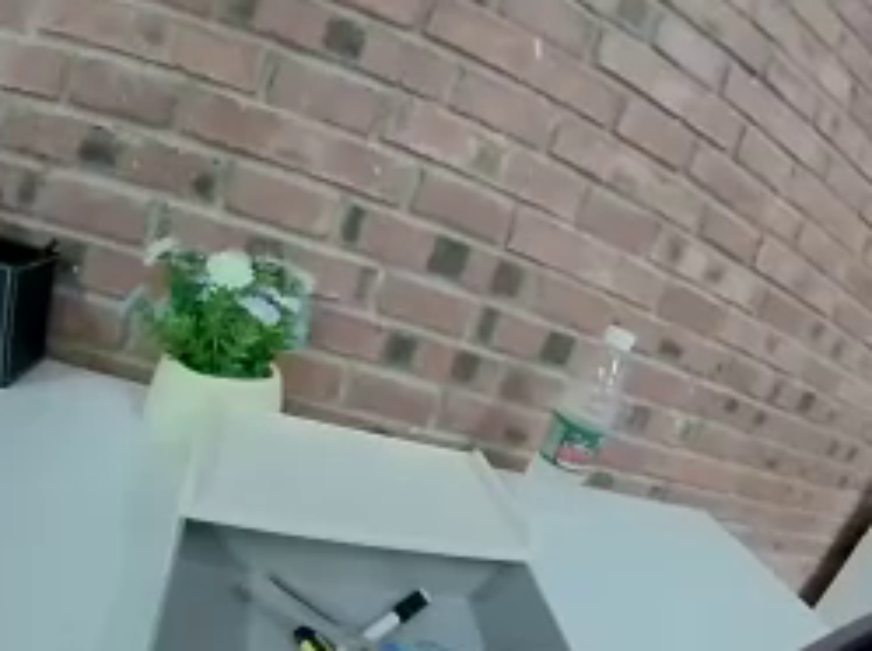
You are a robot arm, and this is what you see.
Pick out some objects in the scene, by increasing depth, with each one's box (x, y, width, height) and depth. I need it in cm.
1. potted plant: [137, 238, 175, 196], 42.4 cm
2. white container: [144, 357, 140, 84], 42.5 cm
3. clear plastic bottle: [532, 326, 102, 154], 56.8 cm

